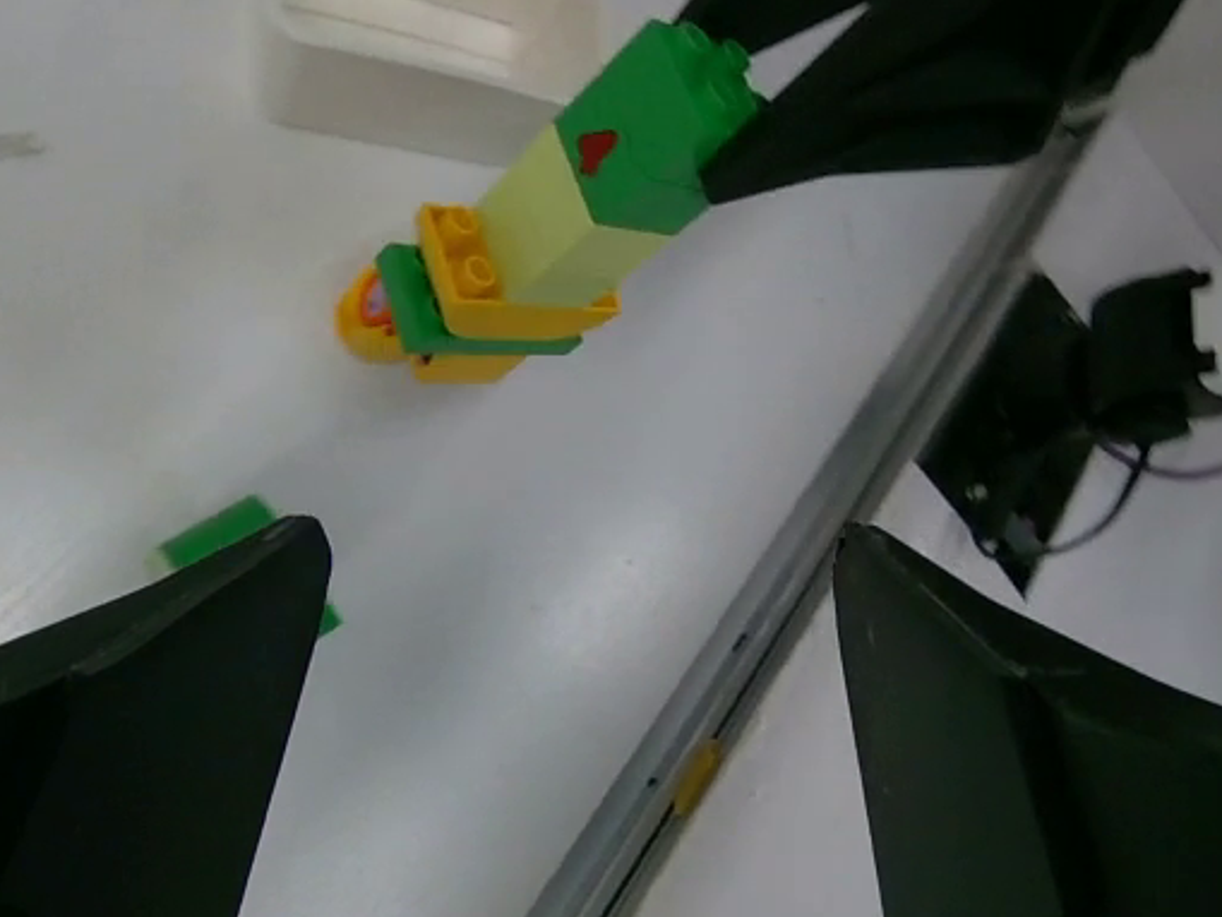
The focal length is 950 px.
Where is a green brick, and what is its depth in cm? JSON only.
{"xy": [675, 94], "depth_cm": 21.4}
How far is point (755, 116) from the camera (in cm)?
21.5
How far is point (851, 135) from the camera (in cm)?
21.8
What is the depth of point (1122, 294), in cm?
53.5
